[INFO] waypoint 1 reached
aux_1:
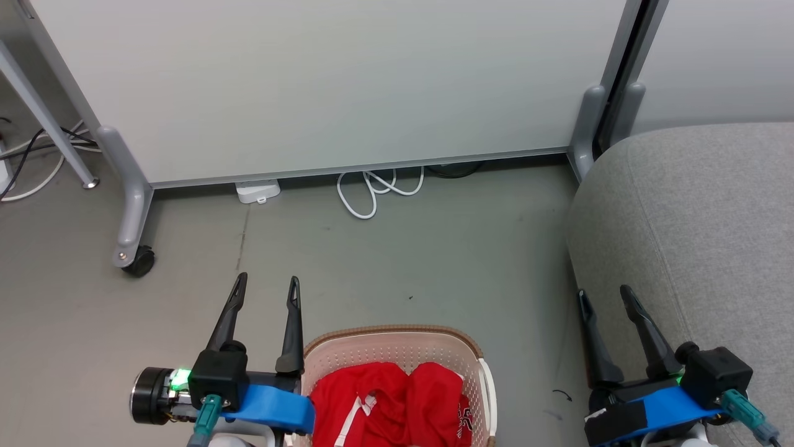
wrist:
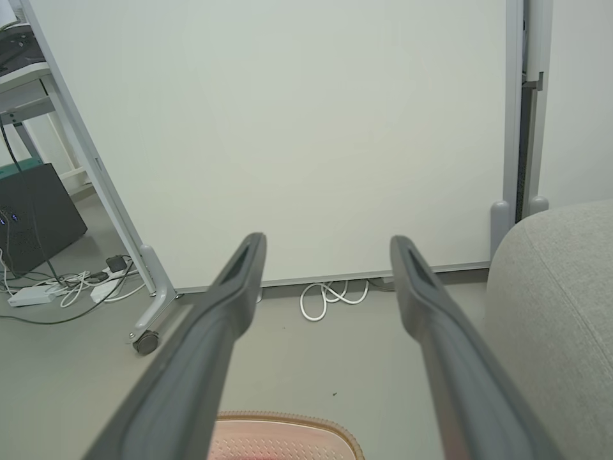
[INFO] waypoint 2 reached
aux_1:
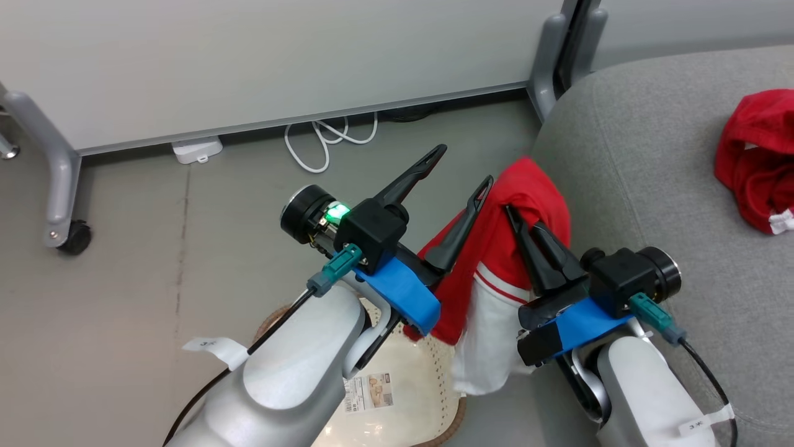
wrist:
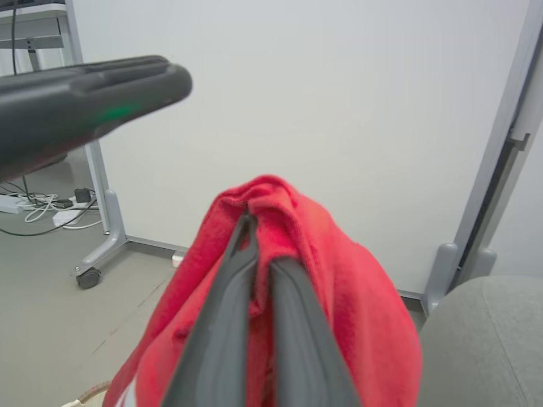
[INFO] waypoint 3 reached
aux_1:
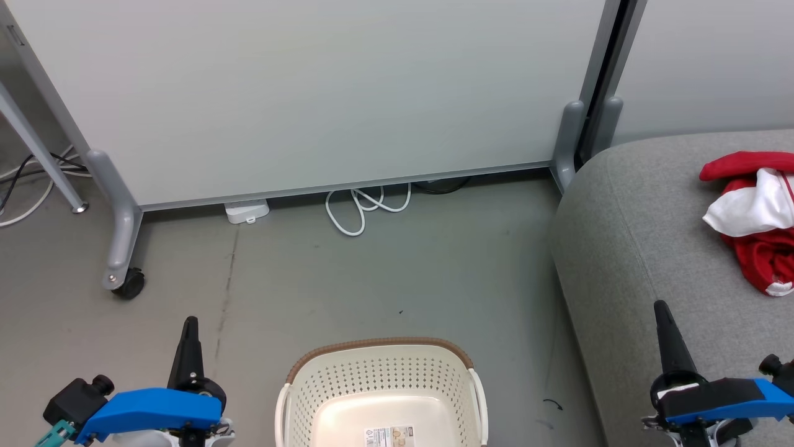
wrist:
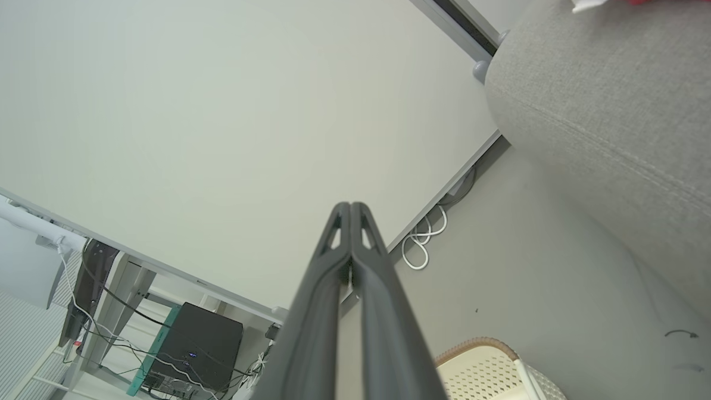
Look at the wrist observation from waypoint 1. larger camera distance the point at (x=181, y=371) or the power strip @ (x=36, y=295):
The power strip @ (x=36, y=295).
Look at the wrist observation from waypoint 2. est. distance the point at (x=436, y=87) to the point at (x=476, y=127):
11.1 cm.
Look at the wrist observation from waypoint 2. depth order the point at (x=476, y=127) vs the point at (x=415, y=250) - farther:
The point at (x=415, y=250).
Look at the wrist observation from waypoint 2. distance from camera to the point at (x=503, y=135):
52.7 cm.
